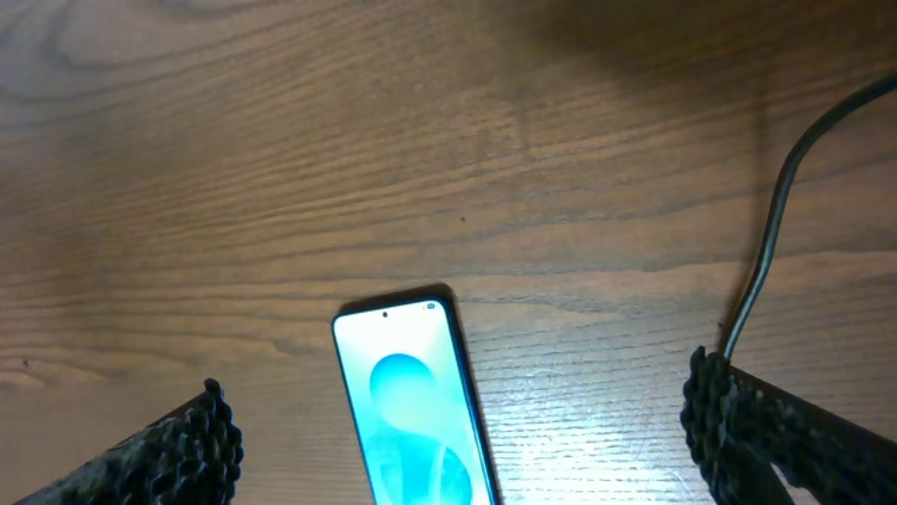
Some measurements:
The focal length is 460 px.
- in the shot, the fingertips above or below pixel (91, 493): above
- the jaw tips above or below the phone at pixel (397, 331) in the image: below
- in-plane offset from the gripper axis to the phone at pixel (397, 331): 0.027 meters left; 0.075 meters down
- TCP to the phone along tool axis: 0.139 meters
